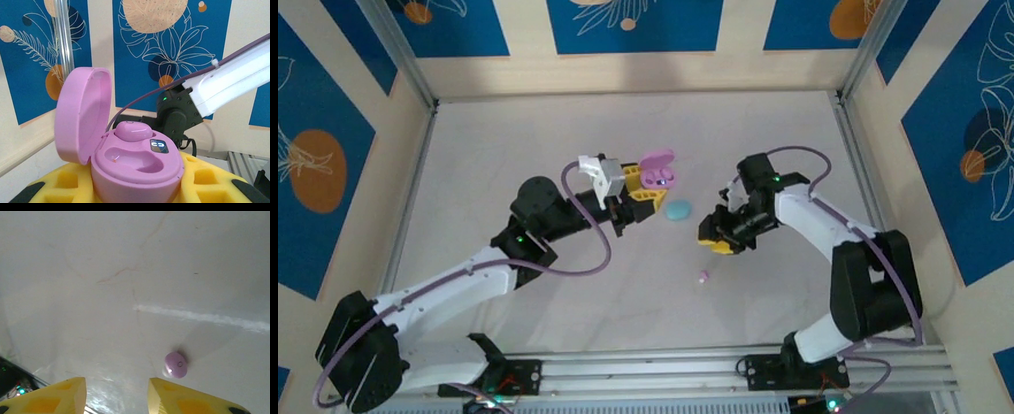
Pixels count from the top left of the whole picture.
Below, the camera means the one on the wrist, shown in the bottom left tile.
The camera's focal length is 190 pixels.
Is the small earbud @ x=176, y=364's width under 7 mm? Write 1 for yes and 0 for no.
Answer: 0
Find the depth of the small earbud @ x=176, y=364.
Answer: The camera is 150 mm from the small earbud @ x=176, y=364.
